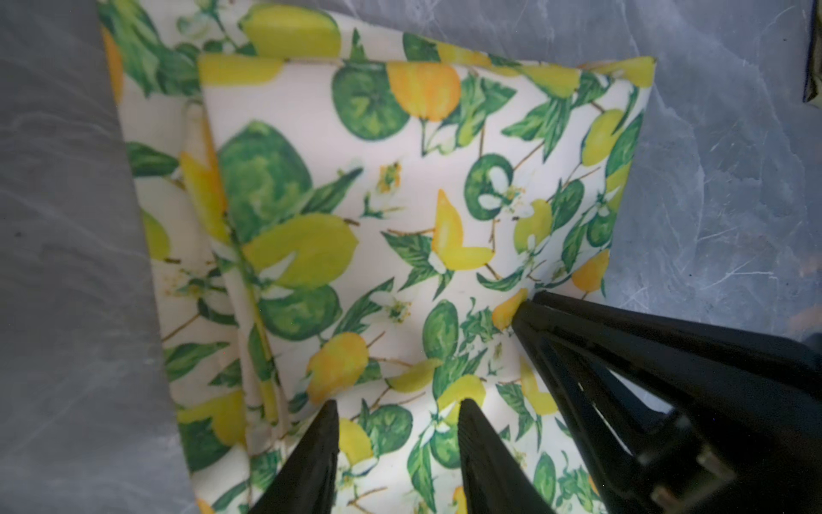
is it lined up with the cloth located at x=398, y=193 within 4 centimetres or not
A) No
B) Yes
A
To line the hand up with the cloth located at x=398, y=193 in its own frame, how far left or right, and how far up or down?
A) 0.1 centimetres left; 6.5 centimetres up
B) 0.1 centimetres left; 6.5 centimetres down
A
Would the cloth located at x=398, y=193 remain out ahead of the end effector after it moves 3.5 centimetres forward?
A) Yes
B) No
B
